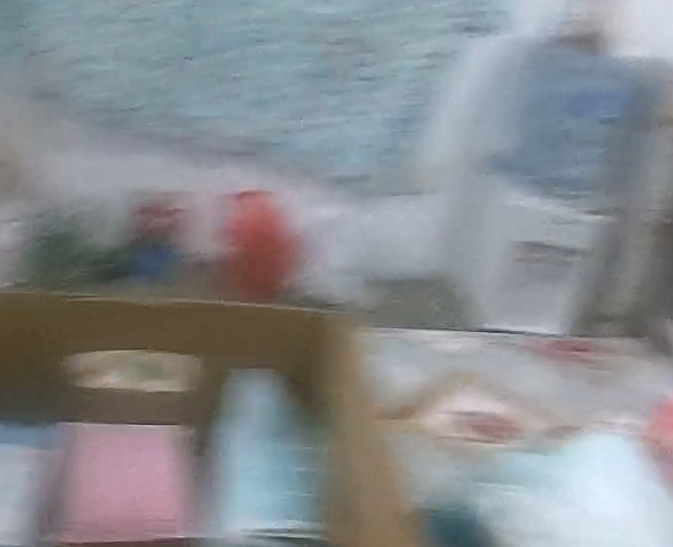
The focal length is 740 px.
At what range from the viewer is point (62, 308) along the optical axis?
462 millimetres

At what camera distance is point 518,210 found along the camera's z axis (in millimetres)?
1792

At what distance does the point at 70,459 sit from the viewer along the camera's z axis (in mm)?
435

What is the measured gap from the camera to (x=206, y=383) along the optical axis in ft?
1.602

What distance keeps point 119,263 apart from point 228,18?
691 millimetres

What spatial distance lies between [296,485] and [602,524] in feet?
0.573

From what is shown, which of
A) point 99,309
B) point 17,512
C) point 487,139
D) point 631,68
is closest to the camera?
point 17,512

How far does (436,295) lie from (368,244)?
0.763 ft

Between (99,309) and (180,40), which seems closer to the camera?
(99,309)

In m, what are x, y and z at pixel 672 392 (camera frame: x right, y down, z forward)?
(0.353, 0.115, 0.709)

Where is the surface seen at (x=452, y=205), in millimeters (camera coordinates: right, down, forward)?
(316, -191, 2009)

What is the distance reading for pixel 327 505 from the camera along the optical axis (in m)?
0.402

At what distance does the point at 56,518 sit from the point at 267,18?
5.223 feet

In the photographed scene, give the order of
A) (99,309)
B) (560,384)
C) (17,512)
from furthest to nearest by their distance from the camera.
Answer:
(560,384), (99,309), (17,512)

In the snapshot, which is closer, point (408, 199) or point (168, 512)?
point (168, 512)

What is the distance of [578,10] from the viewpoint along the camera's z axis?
1.658 m

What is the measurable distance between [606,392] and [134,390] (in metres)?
0.459

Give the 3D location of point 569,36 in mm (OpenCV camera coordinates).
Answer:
(554, -599, 1685)

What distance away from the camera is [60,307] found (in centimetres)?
46.2

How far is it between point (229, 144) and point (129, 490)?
5.098 ft

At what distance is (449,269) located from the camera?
2.090 m

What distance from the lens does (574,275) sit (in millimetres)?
1856
